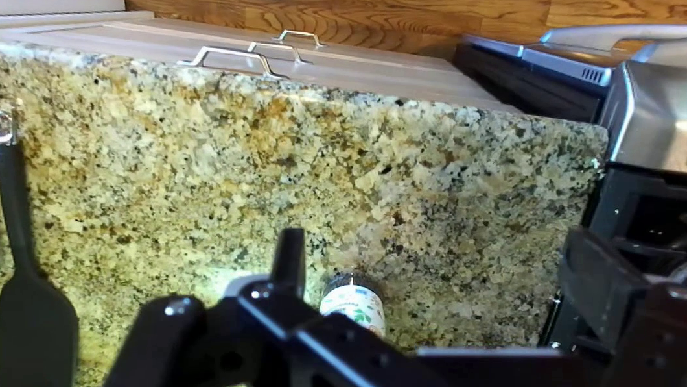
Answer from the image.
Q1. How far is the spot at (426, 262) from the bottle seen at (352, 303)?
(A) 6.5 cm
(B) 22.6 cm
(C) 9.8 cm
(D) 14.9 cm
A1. C

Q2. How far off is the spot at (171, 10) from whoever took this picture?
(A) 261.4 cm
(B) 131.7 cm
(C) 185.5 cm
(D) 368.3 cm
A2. B

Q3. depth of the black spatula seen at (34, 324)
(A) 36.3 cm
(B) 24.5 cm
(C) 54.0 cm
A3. C

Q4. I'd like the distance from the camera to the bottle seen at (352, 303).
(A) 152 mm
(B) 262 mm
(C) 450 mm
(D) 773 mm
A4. C

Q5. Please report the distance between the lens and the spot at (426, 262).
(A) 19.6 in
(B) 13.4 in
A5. A

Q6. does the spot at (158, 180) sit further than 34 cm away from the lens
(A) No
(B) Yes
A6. B

